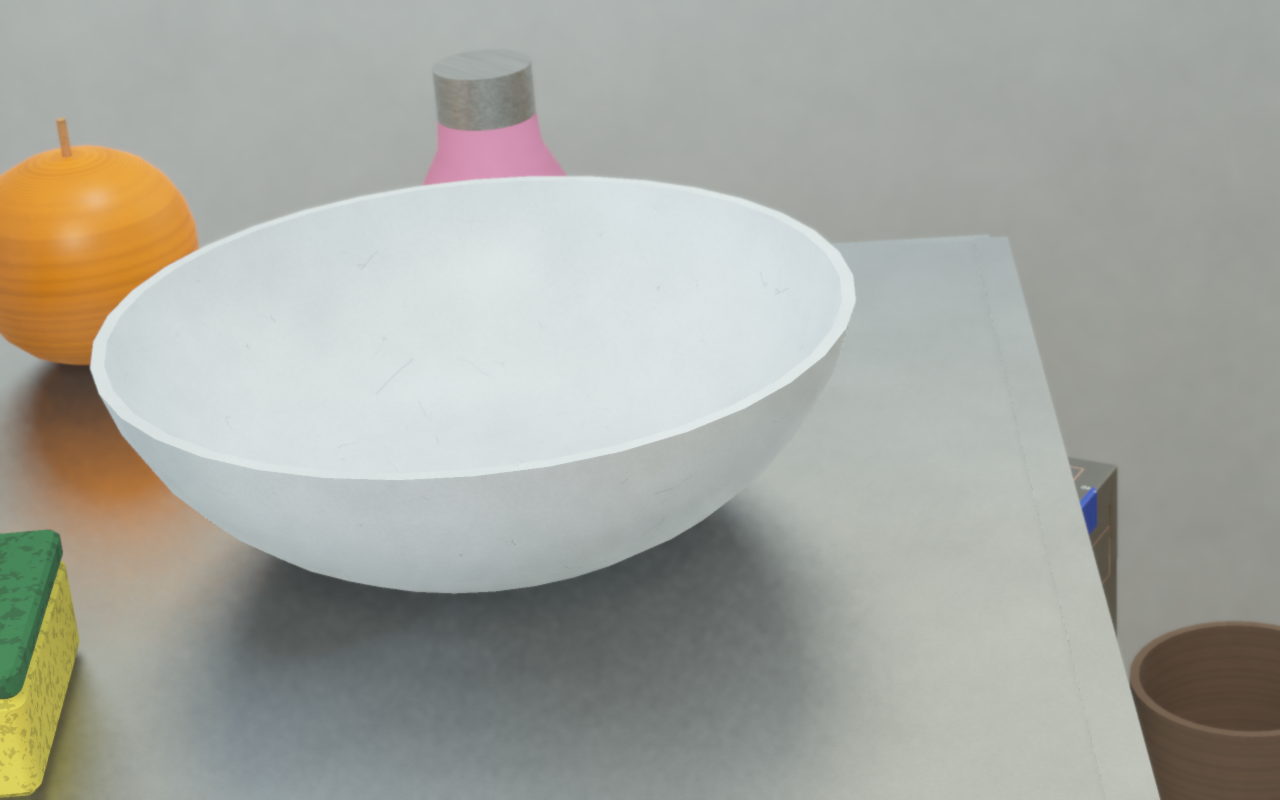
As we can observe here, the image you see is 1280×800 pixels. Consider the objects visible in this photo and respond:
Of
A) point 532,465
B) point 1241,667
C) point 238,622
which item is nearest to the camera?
point 532,465

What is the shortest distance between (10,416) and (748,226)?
201 millimetres

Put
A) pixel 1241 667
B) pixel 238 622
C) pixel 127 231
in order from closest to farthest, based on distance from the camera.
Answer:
pixel 238 622 → pixel 127 231 → pixel 1241 667

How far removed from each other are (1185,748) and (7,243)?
399 mm

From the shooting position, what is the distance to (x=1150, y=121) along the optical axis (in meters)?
1.180

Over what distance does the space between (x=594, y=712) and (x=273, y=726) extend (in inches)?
2.57

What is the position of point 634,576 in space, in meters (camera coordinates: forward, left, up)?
(0.577, 0.001, -0.039)

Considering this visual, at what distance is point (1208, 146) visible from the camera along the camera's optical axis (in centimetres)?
118.0

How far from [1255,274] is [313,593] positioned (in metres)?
0.722

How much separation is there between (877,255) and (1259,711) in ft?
0.840

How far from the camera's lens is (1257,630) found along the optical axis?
2.880 feet

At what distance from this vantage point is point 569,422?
64.1cm

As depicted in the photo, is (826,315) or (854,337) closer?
(826,315)

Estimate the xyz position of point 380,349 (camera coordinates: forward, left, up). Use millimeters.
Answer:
(655, 65, 13)

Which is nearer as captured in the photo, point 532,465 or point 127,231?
point 532,465

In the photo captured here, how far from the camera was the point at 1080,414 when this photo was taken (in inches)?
49.09

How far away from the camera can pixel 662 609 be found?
0.562m

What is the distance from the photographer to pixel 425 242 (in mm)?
665

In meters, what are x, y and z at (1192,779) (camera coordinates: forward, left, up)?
(0.832, -0.176, -0.121)

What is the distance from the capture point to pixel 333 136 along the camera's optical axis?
49.45 inches

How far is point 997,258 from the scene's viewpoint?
728 mm

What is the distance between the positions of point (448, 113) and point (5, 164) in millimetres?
574
